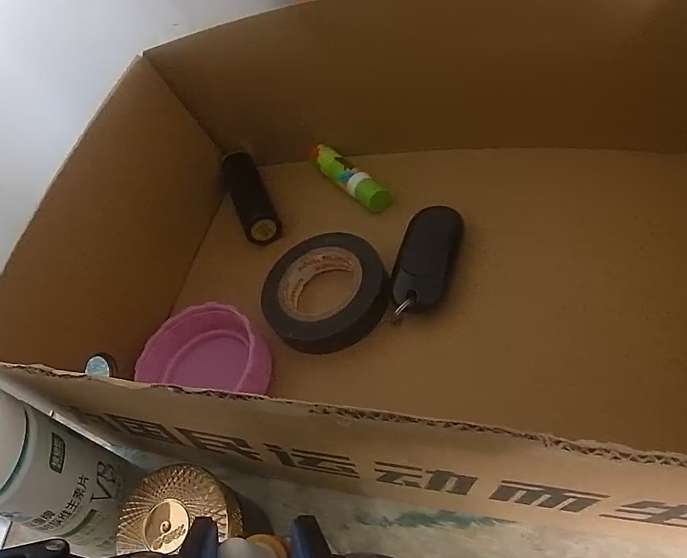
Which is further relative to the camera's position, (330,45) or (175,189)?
(175,189)

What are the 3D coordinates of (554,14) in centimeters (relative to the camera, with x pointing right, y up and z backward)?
(10.5, 13.2, -25.3)

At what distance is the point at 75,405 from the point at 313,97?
0.222 m

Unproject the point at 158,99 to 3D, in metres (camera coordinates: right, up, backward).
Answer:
(-0.111, 0.116, -0.344)

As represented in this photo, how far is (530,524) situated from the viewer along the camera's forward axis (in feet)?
0.689

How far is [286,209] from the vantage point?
14.45 inches

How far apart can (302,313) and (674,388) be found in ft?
0.623

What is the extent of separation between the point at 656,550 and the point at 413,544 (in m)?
0.103

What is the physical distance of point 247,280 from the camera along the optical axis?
342 millimetres

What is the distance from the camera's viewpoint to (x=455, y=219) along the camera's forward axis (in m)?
0.299

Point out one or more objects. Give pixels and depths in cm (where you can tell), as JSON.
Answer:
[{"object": "black cylinder", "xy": [252, 195], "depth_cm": 35.9}, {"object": "key fob", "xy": [426, 258], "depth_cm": 28.9}, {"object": "glue stick", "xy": [350, 177], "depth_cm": 34.0}, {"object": "pink lid", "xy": [205, 353], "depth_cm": 31.0}, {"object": "box", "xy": [416, 461]}, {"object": "tape roll", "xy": [327, 293], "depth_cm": 31.1}]

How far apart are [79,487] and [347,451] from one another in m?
0.138

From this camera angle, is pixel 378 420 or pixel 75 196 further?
pixel 75 196

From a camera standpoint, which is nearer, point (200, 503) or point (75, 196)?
point (200, 503)

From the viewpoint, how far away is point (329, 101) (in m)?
0.342

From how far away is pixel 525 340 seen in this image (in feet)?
0.851

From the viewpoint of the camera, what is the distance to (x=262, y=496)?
25.9 centimetres

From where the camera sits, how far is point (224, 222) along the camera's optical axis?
1.253 feet
